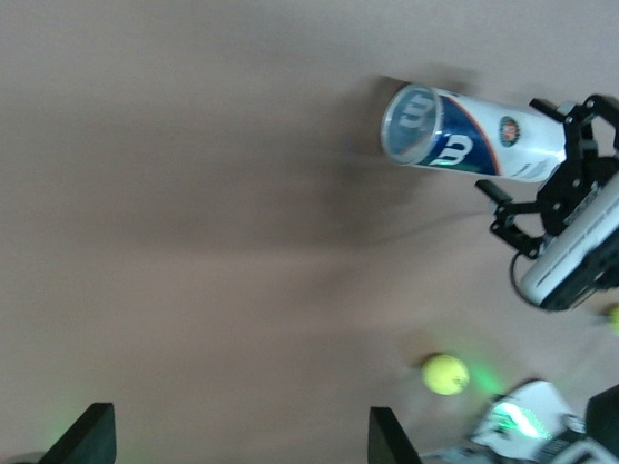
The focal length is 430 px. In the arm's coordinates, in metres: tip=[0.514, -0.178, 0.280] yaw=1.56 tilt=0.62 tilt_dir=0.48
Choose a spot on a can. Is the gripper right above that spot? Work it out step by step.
Can: pixel (433, 128)
Spot straight below the gripper: (152, 162)
Error right in the picture ≈ 0.235 m
Error up in the picture ≈ 0.024 m
Picture right, in the arm's axes = (cos(yaw), sin(yaw)) = (cos(1.56), sin(1.56)) = (0.011, 1.000)
Picture up, in the arm's axes = (-sin(yaw), cos(yaw)) = (-1.000, 0.011)
Move = error right × picture right + error up × picture up = 0.235 × (0.011, 1.000) + 0.024 × (-1.000, 0.011) = (-0.021, 0.235) m
Target = tip + move = (0.514, -0.178) + (-0.021, 0.235) = (0.493, 0.057) m
Distance to move = √((-0.021)² + 0.235²) = 0.236 m
Lined up (within 0.02 m)? 0.236 ≥ 0.02, so no
